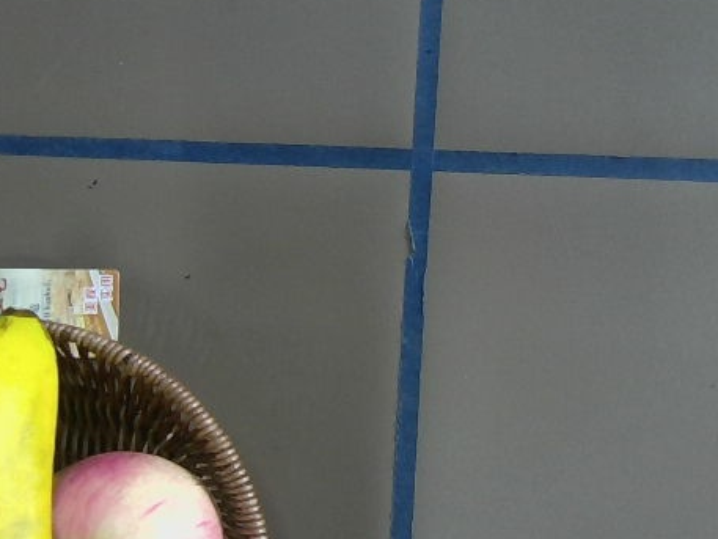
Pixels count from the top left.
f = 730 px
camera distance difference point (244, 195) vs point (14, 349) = 0.061 metres
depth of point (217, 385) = 0.352 metres
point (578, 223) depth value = 0.322 metres
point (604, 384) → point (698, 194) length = 0.095 metres
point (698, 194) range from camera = 0.313 metres
